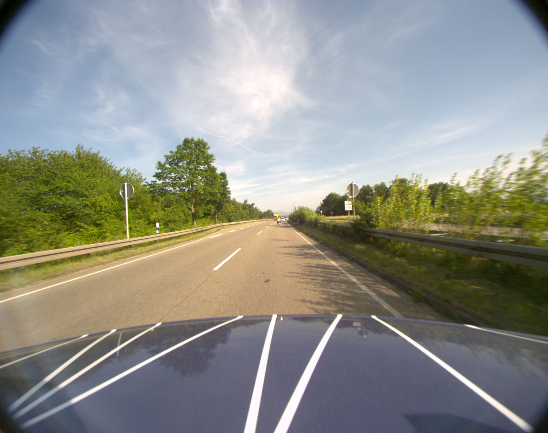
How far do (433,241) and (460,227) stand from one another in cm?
97

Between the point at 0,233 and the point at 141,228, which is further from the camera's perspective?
the point at 141,228

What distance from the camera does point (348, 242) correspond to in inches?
367

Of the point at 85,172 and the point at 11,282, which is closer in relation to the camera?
the point at 11,282

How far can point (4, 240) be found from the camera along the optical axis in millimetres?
7455

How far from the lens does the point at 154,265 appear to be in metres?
7.30

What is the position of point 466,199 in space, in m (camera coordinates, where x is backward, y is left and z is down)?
(-3.98, -3.96, -0.39)

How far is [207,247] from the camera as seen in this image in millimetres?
11496

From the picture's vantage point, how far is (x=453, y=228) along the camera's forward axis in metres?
4.05

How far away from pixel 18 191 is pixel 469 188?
14.9m

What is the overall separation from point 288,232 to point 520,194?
1660 cm

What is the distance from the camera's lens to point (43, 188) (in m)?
18.9

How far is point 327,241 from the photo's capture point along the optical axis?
10.6 m

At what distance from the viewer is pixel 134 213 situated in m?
16.7

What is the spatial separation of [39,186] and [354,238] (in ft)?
104

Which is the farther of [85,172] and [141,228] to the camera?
[85,172]

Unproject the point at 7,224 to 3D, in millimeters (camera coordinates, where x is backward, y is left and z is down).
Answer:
(-6846, 9518, 199)

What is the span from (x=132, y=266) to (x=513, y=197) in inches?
401

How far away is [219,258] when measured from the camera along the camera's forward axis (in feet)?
26.5

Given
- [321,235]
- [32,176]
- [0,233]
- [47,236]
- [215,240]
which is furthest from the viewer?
[32,176]

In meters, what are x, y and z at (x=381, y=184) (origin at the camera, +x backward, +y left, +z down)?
(-73.72, -40.93, -13.18)

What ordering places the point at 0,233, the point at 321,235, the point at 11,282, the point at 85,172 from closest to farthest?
the point at 11,282
the point at 0,233
the point at 321,235
the point at 85,172

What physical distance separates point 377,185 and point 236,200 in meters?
55.1
